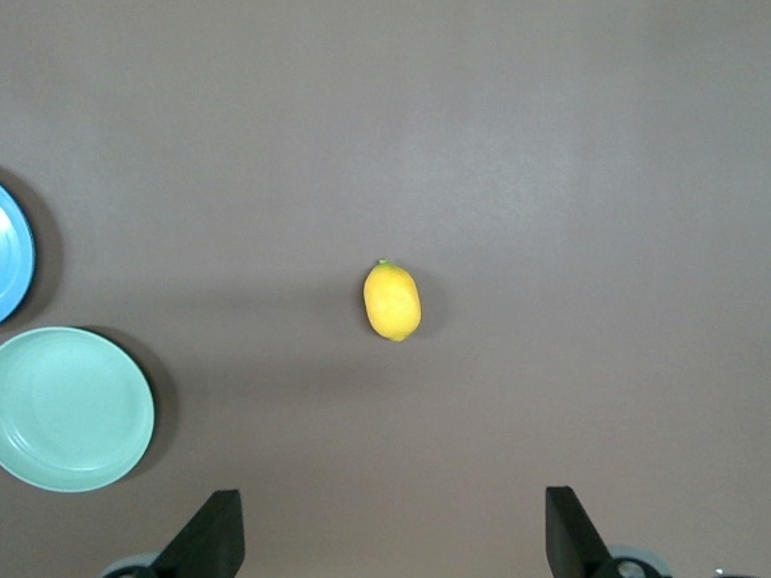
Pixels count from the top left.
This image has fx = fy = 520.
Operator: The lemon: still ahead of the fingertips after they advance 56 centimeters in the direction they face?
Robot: no
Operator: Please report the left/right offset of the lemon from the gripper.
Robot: left 2.5 centimeters
